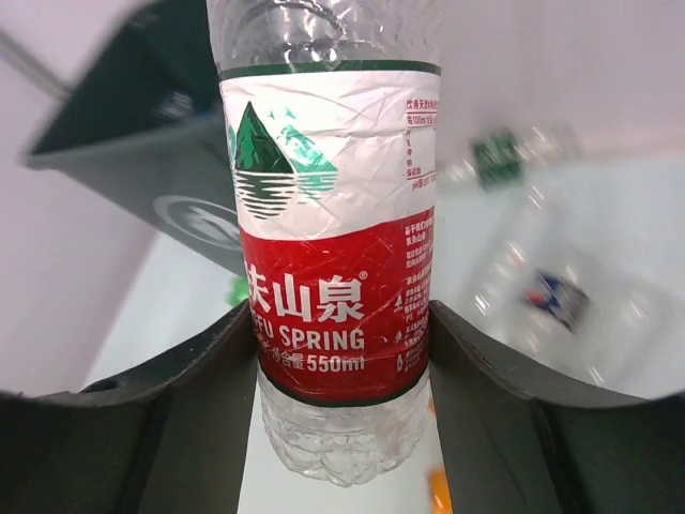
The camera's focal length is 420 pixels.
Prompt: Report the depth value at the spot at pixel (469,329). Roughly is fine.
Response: That's 11 cm.

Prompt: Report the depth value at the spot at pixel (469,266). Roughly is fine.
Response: That's 54 cm.

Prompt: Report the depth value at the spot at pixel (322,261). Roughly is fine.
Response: That's 10 cm.

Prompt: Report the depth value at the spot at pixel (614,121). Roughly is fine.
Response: That's 51 cm.

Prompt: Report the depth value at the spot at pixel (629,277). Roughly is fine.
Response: That's 44 cm.

